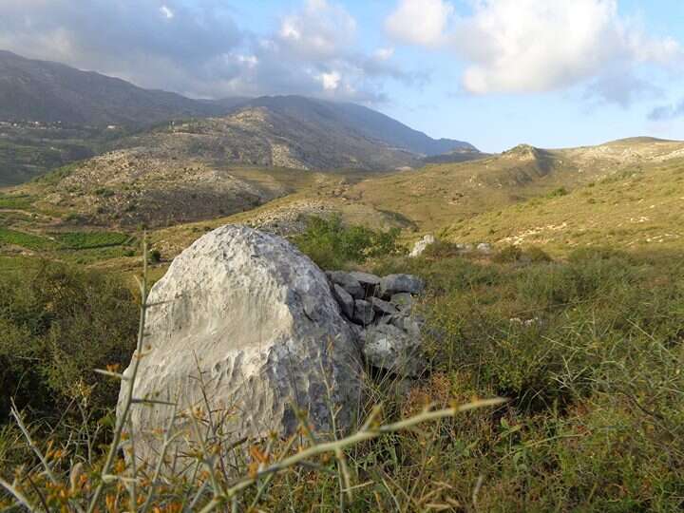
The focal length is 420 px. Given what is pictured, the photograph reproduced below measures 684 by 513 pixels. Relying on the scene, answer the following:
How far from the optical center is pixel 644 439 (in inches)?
110

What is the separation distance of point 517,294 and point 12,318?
959 centimetres

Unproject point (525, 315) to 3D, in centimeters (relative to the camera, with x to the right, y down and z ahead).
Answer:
(300, 97, 681)

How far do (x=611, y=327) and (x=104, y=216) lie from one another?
8611cm

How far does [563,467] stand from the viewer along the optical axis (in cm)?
292

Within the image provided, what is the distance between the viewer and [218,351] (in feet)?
16.5

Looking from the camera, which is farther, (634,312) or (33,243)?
(33,243)

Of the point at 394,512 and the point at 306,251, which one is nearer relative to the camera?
the point at 394,512

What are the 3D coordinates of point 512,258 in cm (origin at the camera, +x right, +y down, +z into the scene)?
(791, 11, 1938)

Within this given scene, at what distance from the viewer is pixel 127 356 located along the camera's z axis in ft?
22.0

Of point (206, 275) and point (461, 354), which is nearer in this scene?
point (461, 354)

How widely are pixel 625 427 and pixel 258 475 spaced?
9.26 feet

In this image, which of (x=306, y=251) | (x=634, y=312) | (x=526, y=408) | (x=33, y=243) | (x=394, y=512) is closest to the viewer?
(x=394, y=512)

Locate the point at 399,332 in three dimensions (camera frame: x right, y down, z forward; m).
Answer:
(0.82, 1.07, 5.94)

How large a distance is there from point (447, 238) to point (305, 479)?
38347 mm

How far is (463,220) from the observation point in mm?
50125

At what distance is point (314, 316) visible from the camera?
545 centimetres

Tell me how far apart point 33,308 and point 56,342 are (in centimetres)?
195

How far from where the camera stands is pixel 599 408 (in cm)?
308

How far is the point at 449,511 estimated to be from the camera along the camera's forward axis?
273 centimetres

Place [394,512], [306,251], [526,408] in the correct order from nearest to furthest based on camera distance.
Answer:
[394,512] → [526,408] → [306,251]

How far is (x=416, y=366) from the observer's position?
508 cm

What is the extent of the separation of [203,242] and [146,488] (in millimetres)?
4538
